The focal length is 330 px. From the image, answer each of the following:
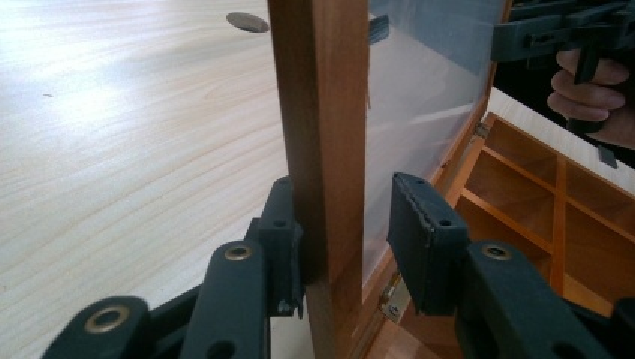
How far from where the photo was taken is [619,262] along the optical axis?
0.226m

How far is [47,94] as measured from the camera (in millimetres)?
212

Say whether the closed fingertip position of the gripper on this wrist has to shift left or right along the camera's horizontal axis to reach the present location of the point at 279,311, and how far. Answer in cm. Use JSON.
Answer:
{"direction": "left", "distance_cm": 1.9}

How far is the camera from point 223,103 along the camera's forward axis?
0.261 m

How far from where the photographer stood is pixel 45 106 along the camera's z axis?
0.673 feet

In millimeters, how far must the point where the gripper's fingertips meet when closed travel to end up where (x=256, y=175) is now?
118

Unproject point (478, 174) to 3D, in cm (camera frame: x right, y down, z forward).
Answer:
(11.7, -0.4, 23.6)

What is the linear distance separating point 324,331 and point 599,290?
0.260 m

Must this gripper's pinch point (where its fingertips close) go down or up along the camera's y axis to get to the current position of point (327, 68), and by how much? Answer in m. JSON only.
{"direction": "up", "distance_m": 0.027}

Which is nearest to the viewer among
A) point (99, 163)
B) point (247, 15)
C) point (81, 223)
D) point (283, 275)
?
point (283, 275)

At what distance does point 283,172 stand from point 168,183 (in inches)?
2.94

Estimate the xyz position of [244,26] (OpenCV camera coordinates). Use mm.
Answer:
(-82, -174, 366)

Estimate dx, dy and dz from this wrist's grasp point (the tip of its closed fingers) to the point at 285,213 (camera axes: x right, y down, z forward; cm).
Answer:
(-1.8, 0.1, -3.3)

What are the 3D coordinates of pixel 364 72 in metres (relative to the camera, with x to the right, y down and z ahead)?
(0.009, -0.021, 0.065)

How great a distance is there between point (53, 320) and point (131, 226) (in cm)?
5.1

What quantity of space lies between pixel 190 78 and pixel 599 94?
0.332 m

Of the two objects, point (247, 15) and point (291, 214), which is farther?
point (247, 15)

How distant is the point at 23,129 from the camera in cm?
18.9

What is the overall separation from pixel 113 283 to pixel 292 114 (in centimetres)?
13.9

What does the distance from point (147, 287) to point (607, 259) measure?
295mm

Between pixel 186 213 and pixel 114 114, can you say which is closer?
pixel 186 213

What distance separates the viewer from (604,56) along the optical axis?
9.72 inches

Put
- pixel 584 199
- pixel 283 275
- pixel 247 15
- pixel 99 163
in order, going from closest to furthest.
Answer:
pixel 283 275 → pixel 99 163 → pixel 584 199 → pixel 247 15

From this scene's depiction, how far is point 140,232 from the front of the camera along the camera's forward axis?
0.169 metres

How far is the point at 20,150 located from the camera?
180 millimetres

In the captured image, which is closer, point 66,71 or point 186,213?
point 186,213

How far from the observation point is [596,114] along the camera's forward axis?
10.48 inches
